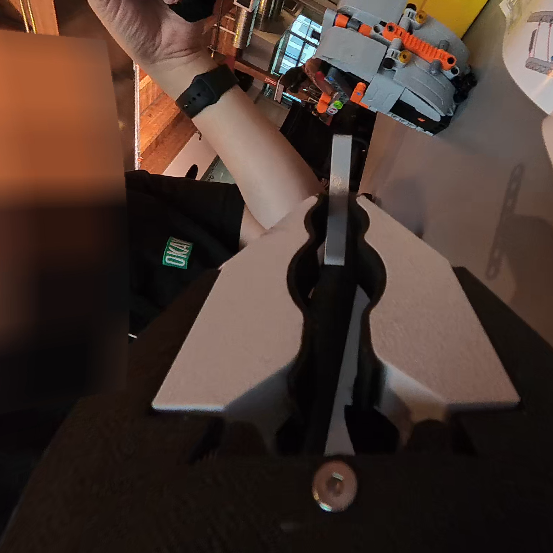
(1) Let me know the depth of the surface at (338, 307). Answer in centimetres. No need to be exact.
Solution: 33 cm.
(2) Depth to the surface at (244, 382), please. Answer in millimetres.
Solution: 73 mm.
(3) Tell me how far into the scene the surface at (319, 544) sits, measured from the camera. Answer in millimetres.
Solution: 49 mm.
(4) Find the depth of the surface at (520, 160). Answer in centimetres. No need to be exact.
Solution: 16 cm.
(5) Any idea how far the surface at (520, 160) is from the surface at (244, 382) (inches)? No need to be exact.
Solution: 7 in.
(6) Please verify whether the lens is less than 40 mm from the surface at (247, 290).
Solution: No.
